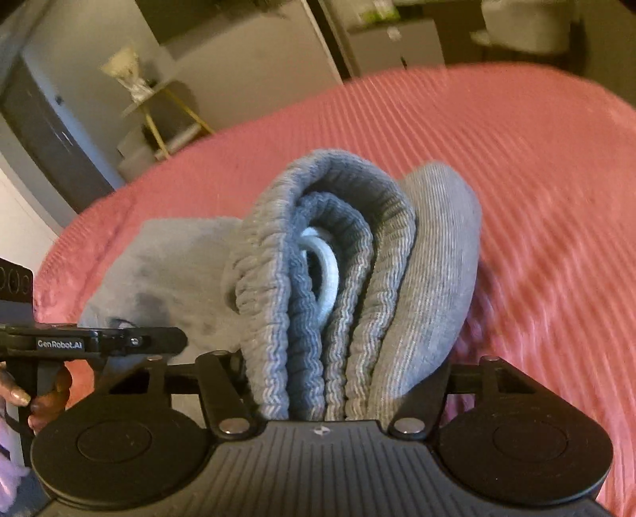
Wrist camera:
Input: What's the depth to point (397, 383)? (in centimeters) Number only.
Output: 7.4
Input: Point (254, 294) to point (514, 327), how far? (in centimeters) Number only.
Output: 18.1
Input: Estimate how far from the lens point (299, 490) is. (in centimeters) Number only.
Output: 4.0
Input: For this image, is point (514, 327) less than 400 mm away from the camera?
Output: yes
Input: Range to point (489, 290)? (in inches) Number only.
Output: 7.9
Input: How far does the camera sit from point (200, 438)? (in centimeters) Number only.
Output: 5.1
